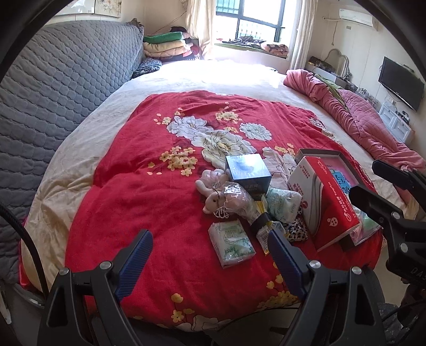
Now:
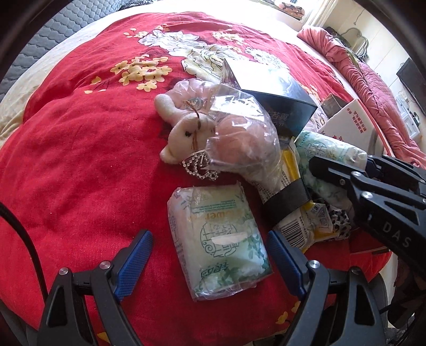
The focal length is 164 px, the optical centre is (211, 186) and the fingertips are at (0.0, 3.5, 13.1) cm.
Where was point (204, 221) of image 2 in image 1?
[224, 233]
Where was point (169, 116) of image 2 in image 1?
[203, 192]
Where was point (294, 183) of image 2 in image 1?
[262, 214]
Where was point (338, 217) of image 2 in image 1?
[294, 228]
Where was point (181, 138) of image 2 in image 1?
[211, 202]
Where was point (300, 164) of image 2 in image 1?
[267, 205]
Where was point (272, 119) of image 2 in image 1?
[249, 189]
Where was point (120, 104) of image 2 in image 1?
[176, 185]
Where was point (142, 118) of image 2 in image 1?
[190, 193]
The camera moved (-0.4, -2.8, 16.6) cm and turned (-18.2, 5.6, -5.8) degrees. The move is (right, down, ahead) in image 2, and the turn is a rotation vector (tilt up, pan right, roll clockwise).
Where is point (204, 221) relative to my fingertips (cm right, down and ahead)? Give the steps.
Match in image 1: (224, 233)
Lens distortion: too large to triangulate
Depth by eye ≈ 9.7 cm
Right of the camera = (x − centre x) × depth / focal length = (204 − 211) × 9.7 / 164 = -0.4 cm
Down from the camera = (y − centre y) × depth / focal length = (221 − 186) × 9.7 / 164 = 2.1 cm
Offset = (right, down, depth) − fingertips = (-0.4, 2.1, 9.7) − (0.0, 3.5, 13.1) = (-0.4, -1.4, -3.4) cm
Would closing now pinch that exact spot? no
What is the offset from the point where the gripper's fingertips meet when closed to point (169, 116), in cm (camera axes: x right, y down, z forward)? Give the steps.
Match in image 1: (203, 192)
Lens distortion: too large to triangulate
Depth by eye ≈ 12.7 cm
Right of the camera ≈ -3.6 cm
Down from the camera ≈ -5.9 cm
Offset = (right, down, depth) − fingertips = (-3.6, -5.9, 12.7) − (0.0, 3.5, 13.1) = (-3.6, -9.4, -0.4) cm
Would closing now pinch that exact spot? no
